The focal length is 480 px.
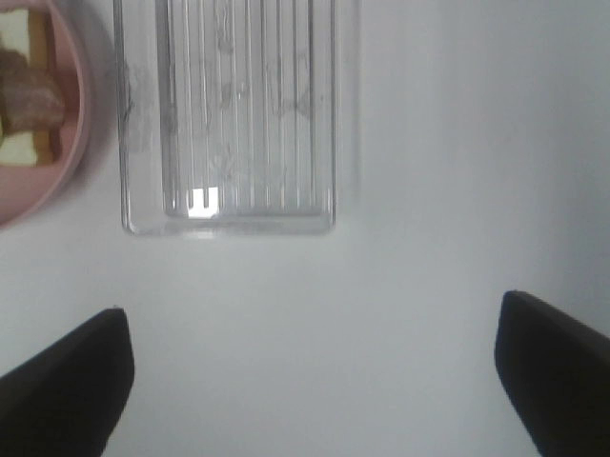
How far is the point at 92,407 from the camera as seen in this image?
0.10 meters

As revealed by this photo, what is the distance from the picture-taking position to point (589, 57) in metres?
0.32

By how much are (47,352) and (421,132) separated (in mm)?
287

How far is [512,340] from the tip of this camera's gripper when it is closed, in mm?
49

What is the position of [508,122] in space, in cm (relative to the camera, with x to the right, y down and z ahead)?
(14.0, -6.1, 33.1)

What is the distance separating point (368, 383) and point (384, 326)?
4.3 cm

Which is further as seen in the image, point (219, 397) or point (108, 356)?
point (219, 397)

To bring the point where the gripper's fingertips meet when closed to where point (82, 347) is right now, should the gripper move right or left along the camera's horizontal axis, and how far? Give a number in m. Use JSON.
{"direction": "left", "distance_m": 0.045}

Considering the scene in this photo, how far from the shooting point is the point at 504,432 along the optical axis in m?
0.34

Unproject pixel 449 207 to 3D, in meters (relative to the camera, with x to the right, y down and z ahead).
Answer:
(0.102, -0.003, 0.337)

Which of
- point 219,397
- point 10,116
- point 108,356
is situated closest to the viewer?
point 108,356

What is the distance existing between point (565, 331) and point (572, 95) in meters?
0.28

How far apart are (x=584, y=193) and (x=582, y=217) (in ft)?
0.05

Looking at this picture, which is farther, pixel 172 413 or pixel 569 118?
pixel 172 413

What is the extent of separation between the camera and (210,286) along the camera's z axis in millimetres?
352

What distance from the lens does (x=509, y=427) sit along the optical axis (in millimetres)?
342

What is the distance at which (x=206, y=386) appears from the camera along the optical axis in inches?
13.99

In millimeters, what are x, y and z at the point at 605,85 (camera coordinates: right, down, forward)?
(203, -85, 325)

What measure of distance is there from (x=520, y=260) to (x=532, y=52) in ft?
0.47

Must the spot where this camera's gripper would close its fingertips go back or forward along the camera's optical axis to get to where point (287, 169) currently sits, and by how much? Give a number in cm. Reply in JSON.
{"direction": "forward", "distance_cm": 22.3}

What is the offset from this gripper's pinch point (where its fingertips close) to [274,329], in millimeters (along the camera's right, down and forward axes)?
(-22, 56, 230)

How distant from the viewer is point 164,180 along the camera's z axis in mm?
349

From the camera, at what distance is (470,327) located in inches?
13.40

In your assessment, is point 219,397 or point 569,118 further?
point 219,397

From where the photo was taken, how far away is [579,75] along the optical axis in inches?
12.82

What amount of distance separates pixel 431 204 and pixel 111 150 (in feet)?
0.77

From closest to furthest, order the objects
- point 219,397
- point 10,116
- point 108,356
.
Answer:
point 108,356 → point 10,116 → point 219,397
